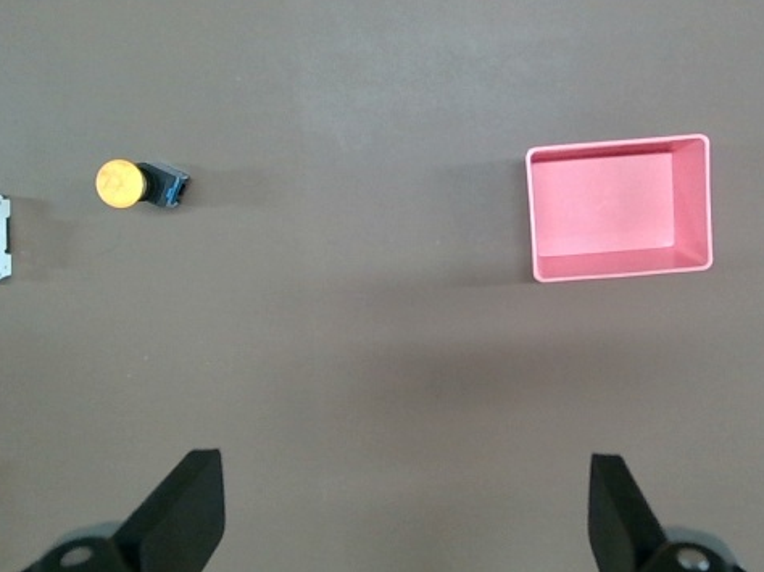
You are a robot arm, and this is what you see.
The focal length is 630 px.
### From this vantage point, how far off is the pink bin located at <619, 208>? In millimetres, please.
564

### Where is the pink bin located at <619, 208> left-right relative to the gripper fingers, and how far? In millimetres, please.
right by 165

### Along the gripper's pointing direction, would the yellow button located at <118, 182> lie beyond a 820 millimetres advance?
No.

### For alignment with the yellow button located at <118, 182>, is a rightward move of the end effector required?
No.

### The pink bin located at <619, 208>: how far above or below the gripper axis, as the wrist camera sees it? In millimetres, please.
up by 44

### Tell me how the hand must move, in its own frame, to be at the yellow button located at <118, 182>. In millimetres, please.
left by 255, up by 68 and forward by 347

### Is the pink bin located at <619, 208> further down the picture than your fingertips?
No.

